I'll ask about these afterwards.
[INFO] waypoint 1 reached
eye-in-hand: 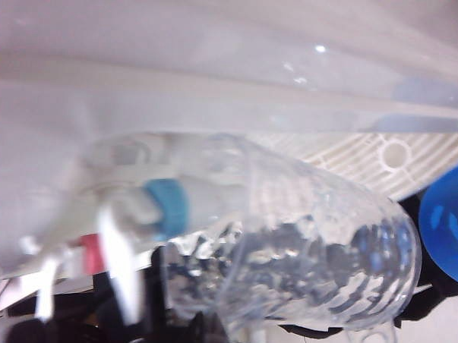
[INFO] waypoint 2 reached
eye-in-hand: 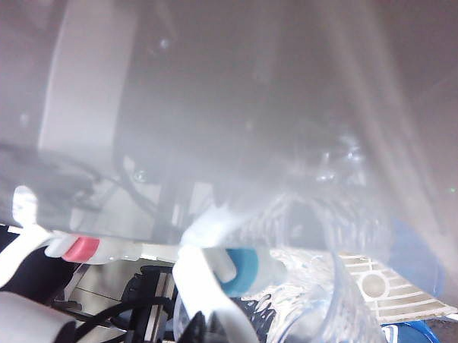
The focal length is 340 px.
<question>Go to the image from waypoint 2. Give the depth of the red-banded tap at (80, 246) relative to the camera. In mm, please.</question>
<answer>Around 185 millimeters.</answer>
